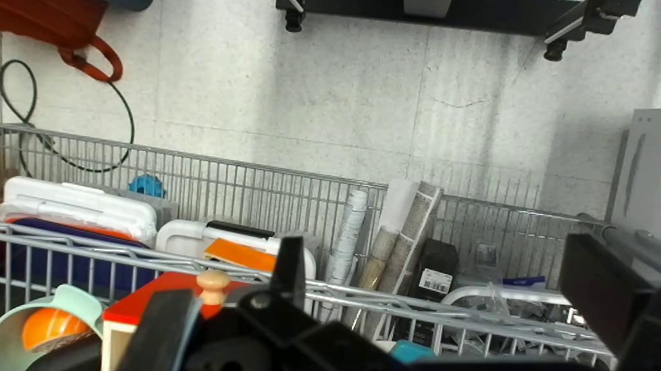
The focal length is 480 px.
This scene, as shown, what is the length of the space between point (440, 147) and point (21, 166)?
102.0cm

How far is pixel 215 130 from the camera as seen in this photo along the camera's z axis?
113.7cm

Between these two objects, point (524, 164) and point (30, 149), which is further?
point (30, 149)

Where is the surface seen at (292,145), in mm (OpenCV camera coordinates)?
(-86, -93, 1111)

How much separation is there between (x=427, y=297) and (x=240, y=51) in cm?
67.9

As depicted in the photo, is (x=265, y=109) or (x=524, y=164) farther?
(x=265, y=109)

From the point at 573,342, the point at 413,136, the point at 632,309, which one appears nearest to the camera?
the point at 632,309

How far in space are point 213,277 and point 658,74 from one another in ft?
3.376

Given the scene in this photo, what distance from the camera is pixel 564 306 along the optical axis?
0.802 metres

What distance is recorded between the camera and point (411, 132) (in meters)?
1.062

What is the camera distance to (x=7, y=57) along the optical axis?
47.28 inches

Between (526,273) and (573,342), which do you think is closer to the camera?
(573,342)

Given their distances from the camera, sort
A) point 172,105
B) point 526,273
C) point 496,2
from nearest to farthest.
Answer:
point 496,2 → point 526,273 → point 172,105

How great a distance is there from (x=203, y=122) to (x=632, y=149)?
925 millimetres

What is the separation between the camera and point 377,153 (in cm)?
108.1

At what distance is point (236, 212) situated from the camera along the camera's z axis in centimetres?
107.8

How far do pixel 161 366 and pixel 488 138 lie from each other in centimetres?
102.9

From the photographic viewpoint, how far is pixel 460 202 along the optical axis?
0.960m

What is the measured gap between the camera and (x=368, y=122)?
1.074m

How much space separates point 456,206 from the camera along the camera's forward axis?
3.124 ft

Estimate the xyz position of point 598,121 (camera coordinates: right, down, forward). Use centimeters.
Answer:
(56.9, -13.7, 99.4)

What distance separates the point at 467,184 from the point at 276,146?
1.461 ft

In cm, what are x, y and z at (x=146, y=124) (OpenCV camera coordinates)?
(-43.9, -14.5, 116.5)
